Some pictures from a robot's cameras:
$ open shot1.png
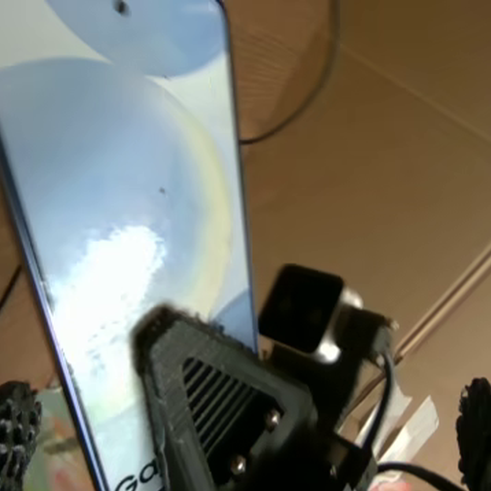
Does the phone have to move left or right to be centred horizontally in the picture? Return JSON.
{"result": "right"}
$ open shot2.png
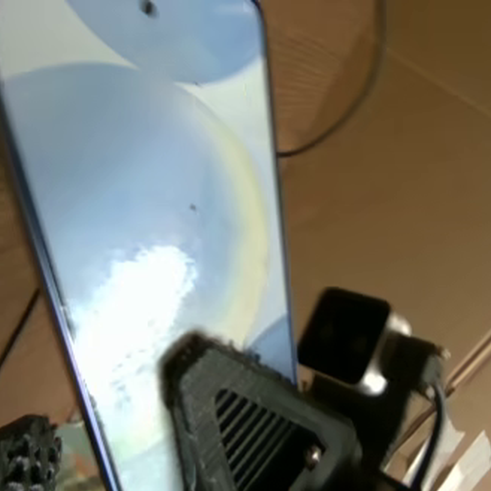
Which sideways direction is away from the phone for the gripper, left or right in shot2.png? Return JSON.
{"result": "right"}
